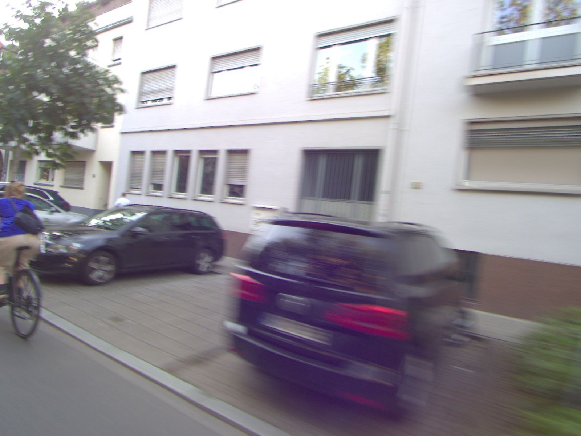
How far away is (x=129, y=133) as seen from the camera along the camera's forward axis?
1507 cm

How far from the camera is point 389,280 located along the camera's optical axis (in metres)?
2.73

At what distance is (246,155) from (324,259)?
888cm

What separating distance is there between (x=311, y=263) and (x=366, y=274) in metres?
0.85

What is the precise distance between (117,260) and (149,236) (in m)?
0.74

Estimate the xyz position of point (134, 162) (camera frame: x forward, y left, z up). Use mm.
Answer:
(14975, 6640, 2268)

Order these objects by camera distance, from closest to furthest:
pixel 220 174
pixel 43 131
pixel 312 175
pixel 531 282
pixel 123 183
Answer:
pixel 531 282, pixel 43 131, pixel 312 175, pixel 220 174, pixel 123 183

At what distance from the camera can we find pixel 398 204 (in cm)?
892

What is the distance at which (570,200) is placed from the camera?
7.21 metres

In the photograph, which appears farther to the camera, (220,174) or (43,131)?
(220,174)

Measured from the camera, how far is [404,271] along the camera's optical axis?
9.41 ft

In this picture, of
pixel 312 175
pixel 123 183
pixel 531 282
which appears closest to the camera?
pixel 531 282

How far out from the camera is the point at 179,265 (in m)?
7.89

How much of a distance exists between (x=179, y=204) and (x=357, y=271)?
11.2 m

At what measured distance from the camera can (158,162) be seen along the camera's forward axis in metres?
14.1

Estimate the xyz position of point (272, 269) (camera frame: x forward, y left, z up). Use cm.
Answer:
(318, 16, -44)

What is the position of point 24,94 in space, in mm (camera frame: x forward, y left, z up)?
(8150, 6202, 2761)

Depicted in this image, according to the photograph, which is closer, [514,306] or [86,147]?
[514,306]

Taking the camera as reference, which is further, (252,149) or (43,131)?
(252,149)

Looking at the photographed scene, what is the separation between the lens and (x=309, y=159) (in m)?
11.2

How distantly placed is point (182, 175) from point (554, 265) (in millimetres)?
15491

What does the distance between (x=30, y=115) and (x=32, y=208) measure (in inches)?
201

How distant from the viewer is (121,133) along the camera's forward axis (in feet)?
50.0
